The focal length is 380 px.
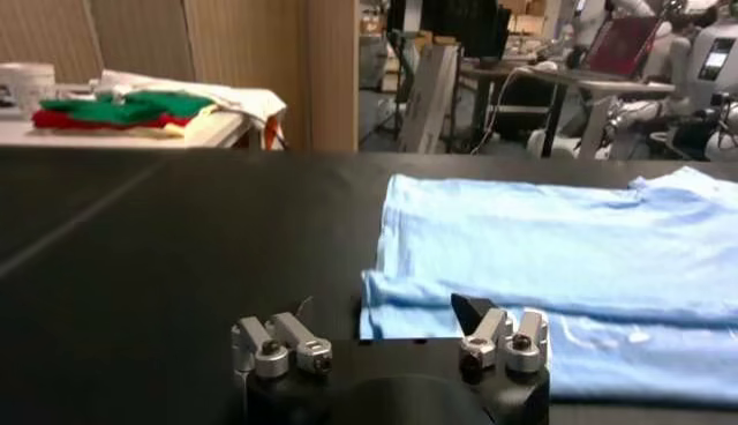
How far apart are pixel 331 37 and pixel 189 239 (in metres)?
1.388

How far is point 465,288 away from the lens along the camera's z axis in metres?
0.289

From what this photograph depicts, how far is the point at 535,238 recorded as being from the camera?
0.364m

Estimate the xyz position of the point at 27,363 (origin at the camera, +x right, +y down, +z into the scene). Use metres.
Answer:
(-0.204, 0.088, 0.222)

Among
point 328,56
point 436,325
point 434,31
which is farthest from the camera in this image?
point 434,31

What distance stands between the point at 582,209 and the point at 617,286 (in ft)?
0.477

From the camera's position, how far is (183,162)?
52.3 cm

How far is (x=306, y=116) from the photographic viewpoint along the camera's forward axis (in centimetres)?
195.3

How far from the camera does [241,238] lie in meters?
0.352

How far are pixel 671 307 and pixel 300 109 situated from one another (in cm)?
186.6

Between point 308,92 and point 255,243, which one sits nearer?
point 255,243

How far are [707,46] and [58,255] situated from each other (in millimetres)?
2317

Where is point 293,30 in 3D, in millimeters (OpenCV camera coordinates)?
(-364, -859, 1772)

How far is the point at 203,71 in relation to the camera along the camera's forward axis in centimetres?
159.4

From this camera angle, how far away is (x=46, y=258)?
1.037 feet

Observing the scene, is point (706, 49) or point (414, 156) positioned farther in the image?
point (706, 49)

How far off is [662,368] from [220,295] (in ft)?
0.974

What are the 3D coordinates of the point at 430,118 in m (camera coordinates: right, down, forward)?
(0.396, -0.631, 2.511)

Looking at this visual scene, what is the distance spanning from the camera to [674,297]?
290mm

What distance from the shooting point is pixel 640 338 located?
251 millimetres

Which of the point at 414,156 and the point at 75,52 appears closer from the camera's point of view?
the point at 414,156

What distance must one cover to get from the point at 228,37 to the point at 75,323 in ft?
5.381

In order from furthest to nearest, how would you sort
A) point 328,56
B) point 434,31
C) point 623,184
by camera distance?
1. point 434,31
2. point 328,56
3. point 623,184
